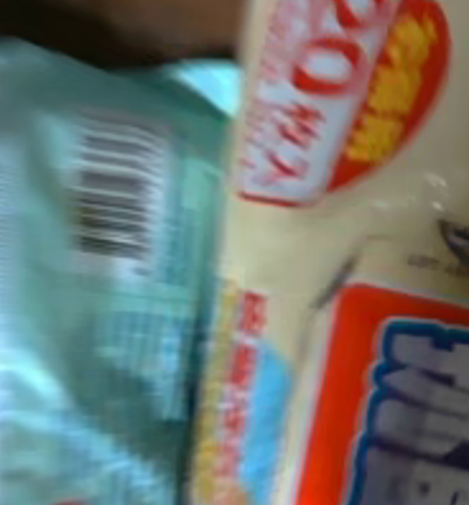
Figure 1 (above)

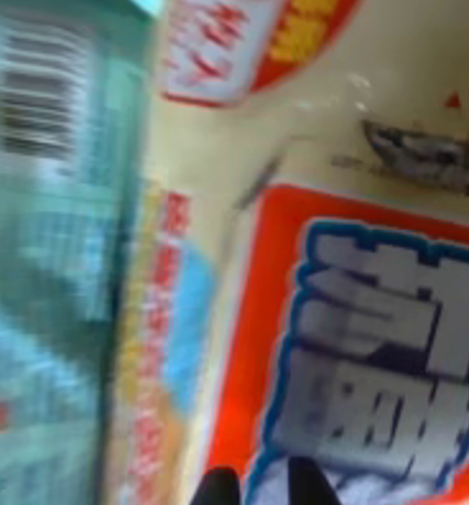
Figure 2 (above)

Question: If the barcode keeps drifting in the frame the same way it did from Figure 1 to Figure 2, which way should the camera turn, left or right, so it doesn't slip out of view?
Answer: Left.

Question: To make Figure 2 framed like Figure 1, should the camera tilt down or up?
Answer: Up.

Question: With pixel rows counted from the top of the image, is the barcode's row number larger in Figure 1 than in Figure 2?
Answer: Yes.

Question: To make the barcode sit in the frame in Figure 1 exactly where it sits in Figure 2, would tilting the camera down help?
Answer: Yes.

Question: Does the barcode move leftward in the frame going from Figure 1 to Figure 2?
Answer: Yes.

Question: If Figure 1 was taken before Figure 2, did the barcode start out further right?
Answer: Yes.

